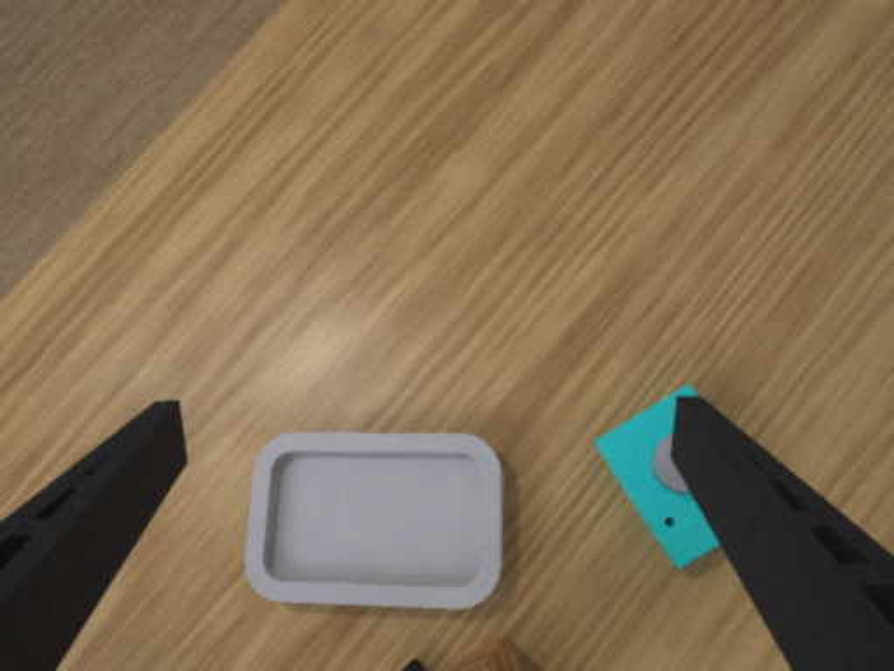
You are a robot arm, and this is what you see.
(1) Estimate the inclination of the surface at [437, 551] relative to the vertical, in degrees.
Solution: About 90 degrees
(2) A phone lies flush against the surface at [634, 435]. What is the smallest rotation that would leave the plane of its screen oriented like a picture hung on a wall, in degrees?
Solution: About 90 degrees
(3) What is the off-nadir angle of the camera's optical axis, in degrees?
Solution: About 18 degrees
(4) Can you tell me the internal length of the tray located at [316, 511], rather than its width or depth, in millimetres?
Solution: About 101 millimeters
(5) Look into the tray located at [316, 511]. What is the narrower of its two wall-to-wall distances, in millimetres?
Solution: About 60 millimeters
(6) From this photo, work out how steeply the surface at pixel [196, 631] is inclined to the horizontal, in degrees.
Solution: About 0 degrees
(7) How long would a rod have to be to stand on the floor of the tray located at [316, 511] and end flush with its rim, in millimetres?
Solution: About 8 millimeters
